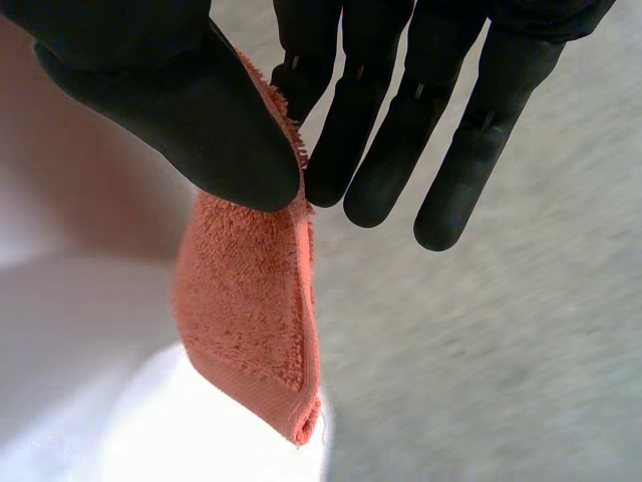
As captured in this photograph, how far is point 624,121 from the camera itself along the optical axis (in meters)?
0.484

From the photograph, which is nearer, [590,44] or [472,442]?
[590,44]

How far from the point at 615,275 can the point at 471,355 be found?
214 millimetres

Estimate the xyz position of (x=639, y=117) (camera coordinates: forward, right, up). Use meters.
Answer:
(0.481, 0.395, 0.147)

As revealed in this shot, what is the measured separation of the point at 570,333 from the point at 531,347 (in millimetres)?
54

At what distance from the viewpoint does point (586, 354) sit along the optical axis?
0.538m

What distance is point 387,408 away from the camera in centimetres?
59.5

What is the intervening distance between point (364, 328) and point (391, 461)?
221 mm

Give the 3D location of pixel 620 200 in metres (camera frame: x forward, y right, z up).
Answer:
(0.499, 0.387, 0.048)

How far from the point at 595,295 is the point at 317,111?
17.59 inches

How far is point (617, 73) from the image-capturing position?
476mm

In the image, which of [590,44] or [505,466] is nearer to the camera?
[590,44]

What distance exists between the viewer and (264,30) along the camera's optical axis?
527mm

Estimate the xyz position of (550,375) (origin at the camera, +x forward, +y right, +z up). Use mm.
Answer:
(550, 327, -193)

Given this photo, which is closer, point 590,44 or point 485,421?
point 590,44

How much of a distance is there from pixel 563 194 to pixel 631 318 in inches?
7.60

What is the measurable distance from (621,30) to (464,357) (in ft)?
1.497

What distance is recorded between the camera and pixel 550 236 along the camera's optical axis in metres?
0.519

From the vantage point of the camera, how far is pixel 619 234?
1.662 ft

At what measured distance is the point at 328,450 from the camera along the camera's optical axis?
58.9cm

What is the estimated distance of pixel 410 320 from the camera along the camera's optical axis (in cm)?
56.6
